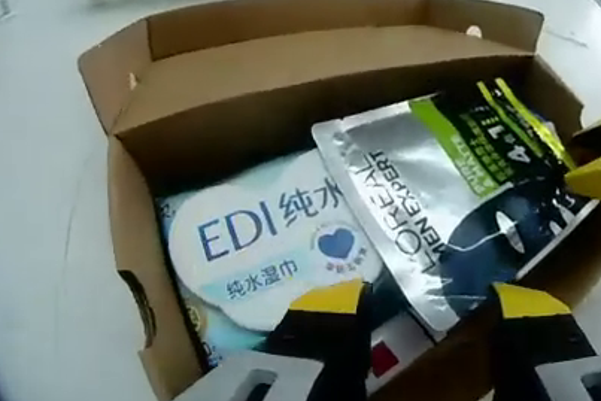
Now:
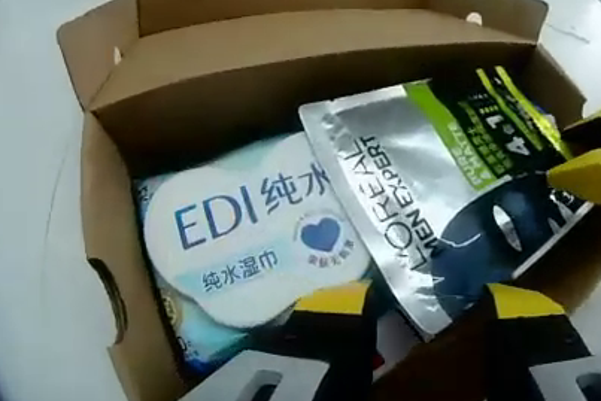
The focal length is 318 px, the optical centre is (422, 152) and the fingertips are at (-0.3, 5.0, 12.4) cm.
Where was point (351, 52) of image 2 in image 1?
[358, 73]
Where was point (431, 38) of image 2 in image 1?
[434, 54]
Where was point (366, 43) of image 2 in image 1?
[372, 62]
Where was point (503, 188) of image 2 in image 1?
[505, 195]
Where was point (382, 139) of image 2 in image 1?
[390, 153]
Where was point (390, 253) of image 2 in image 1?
[401, 258]
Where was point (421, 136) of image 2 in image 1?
[426, 149]
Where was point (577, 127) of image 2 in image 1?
[585, 133]
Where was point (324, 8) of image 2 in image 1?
[329, 28]
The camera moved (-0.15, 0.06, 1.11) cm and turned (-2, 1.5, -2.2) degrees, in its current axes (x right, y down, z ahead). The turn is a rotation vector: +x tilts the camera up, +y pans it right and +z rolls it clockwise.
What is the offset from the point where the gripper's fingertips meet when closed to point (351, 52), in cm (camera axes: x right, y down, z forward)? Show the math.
In image 1: (358, 73)
Lens distortion: small
Corrected for the turn = (358, 73) rotated by (2, -1.5, 2.2) degrees = (352, 58)
Shift in y = 58 - 52 = 6 px, too small to triangulate
Estimated depth ≈ 14.5 cm
Right of the camera ≈ -3.4 cm
Down from the camera ≈ -4.8 cm
Offset = (right, down, depth) - fingertips = (-3.4, -4.8, 14.5) - (-0.3, 5.0, 12.4) = (-3.1, -9.8, 2.1) cm
Would closing now pinch that exact spot? no
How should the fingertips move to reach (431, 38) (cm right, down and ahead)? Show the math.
In image 1: (434, 54)
Lens distortion: small
Corrected for the turn = (434, 54) rotated by (2, -1.5, 2.2) degrees = (430, 42)
Shift in y = 42 - 38 = 4 px, too small to triangulate
Estimated depth ≈ 18.6 cm
Right of the camera ≈ 0.6 cm
Down from the camera ≈ -7.0 cm
Offset = (right, down, depth) - fingertips = (0.6, -7.0, 18.6) - (-0.3, 5.0, 12.4) = (0.9, -12.0, 6.2) cm
Would closing now pinch that exact spot? no
